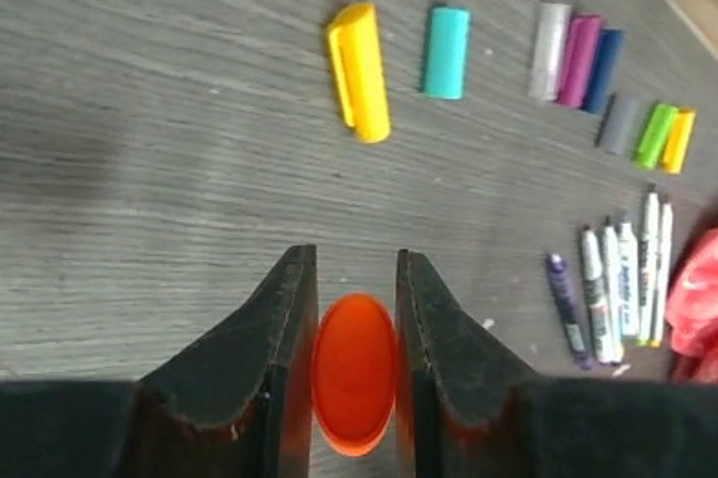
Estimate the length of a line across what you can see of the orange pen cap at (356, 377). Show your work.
Actual size ≈ 2.7 cm
Endpoints: (356, 293), (356, 456)
Apparent size = 456 - 293 = 163 px
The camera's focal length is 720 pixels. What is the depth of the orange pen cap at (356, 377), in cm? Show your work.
Depth = focal length · actual size / apparent size = 720 · 2.7 / 163 = 11.9 cm
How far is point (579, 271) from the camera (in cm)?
40.3
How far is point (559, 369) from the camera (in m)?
0.42
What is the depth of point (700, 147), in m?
0.52
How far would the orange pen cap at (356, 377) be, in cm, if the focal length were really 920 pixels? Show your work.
Depth = focal length · actual size / apparent size = 920 · 2.7 / 163 = 15.2 cm
